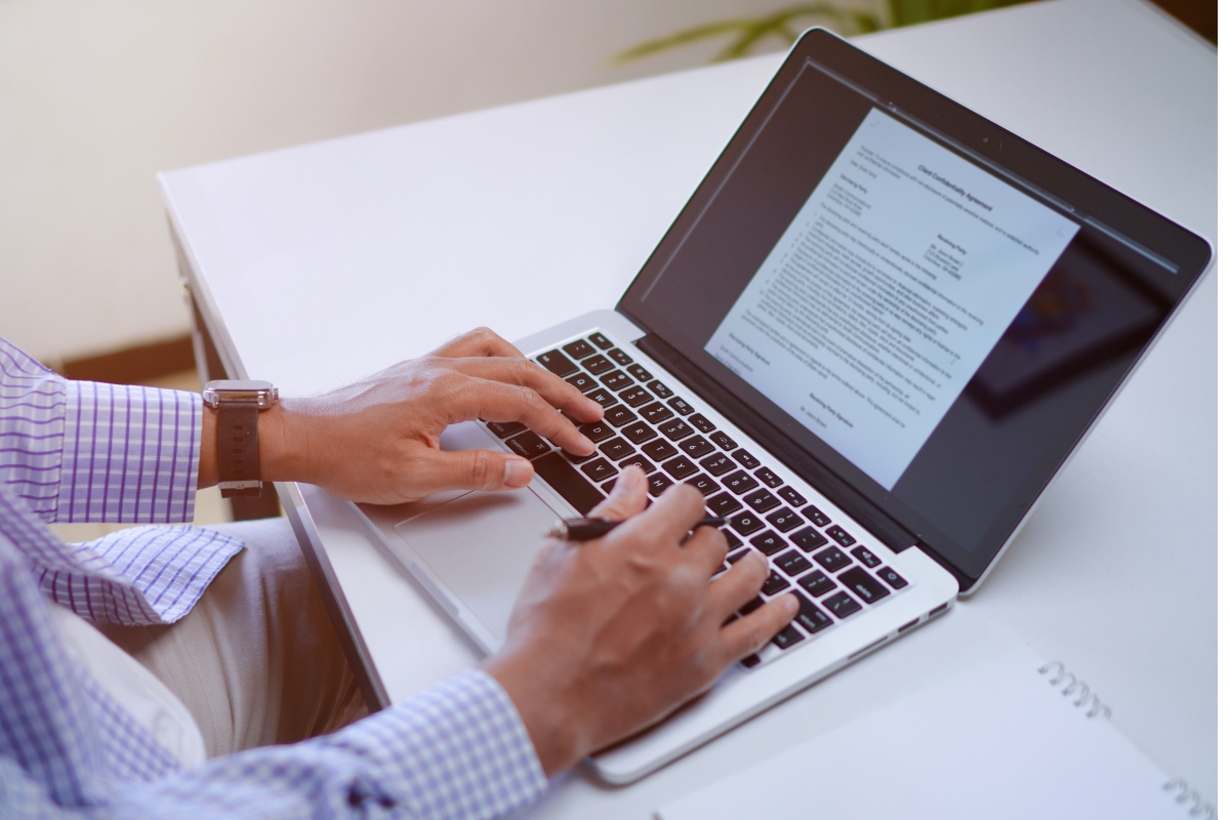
Can you tell how far the laptop at (x=832, y=374) is from the camera?

Approximately 747 mm.

What is the depth value of the laptop keyboard at (x=724, y=483)?

Approximately 727 mm.

